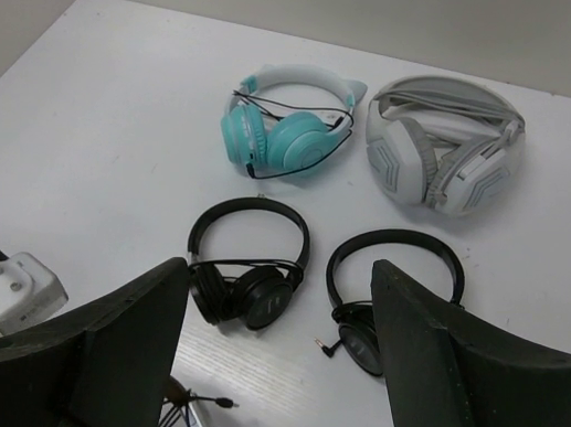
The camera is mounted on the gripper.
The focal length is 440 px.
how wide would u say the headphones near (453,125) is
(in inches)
7.1in
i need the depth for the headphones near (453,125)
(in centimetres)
56.2cm
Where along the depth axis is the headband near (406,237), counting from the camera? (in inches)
20.2in
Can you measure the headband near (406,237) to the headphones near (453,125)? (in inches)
6.6in
